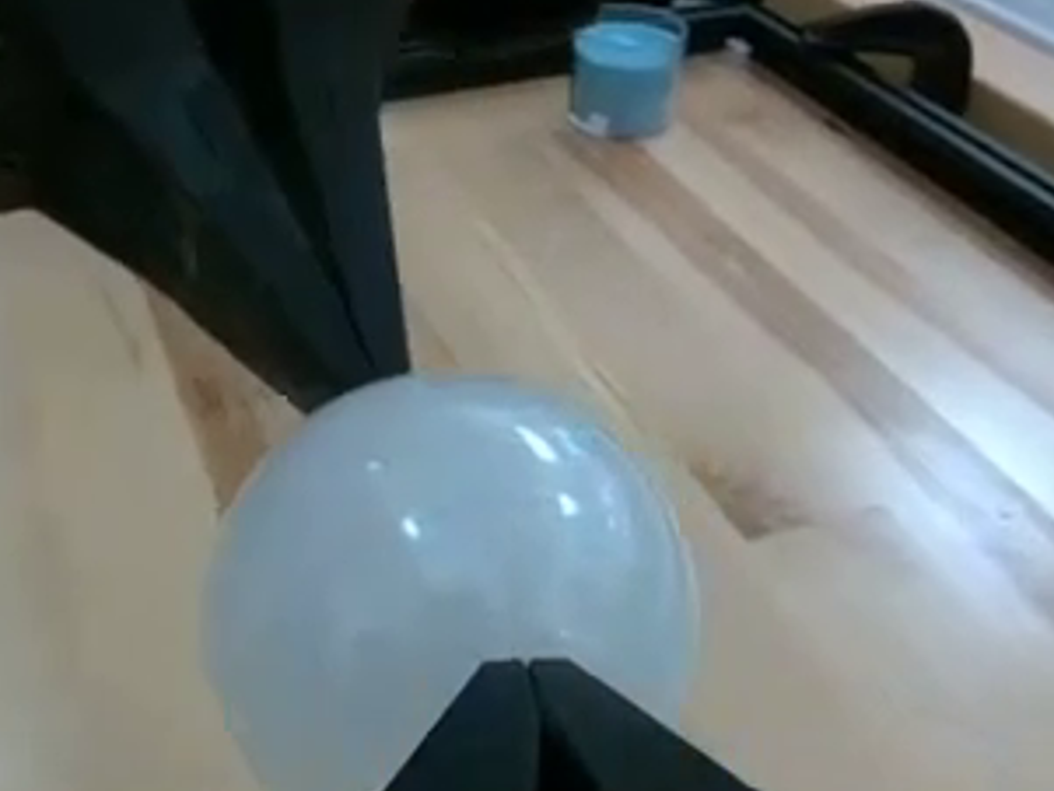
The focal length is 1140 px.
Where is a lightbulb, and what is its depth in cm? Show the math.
Pixel: (449, 533)
Opposite edges: (208, 658), (666, 506)
Size in the image = √((666 − 208)² + (658 − 506)²) = 483 px
Physical size ≈ 5.7 cm
Distance = focal length × physical size / size in the image = 1140 × 5.7 / 483 = 13.5 cm
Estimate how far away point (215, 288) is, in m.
0.16
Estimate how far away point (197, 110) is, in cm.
15.4
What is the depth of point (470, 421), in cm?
13.1
